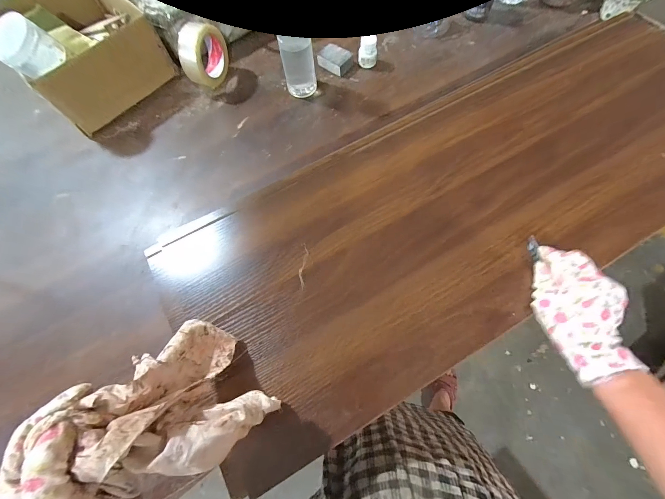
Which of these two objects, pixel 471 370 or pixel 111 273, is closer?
pixel 111 273

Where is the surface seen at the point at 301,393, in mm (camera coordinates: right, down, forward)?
(-36, 171, 337)

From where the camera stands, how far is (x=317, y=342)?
358mm

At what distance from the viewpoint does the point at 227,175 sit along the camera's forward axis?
54.3 centimetres

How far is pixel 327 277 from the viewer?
0.390 metres

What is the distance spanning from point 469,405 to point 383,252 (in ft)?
3.277

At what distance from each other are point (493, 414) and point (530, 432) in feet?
0.442

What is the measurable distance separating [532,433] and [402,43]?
52.61 inches

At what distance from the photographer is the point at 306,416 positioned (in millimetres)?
326

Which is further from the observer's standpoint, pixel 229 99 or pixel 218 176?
pixel 229 99

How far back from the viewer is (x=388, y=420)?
0.458 meters

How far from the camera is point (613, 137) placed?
437 millimetres

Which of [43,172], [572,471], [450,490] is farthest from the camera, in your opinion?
[572,471]

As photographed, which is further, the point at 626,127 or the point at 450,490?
the point at 626,127

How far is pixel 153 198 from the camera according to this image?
1.743 ft

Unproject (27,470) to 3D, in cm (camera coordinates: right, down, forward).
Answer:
(-20.3, 14.7, 19.0)

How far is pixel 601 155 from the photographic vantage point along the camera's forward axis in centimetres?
42.7

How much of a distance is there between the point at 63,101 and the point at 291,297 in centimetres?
53.7

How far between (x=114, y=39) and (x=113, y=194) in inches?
10.77

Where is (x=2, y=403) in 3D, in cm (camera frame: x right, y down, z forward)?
(-48.5, 22.6, 41.8)

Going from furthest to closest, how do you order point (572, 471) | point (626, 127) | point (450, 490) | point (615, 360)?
point (572, 471), point (626, 127), point (450, 490), point (615, 360)

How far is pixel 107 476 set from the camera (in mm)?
209

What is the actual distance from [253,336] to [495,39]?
0.770m
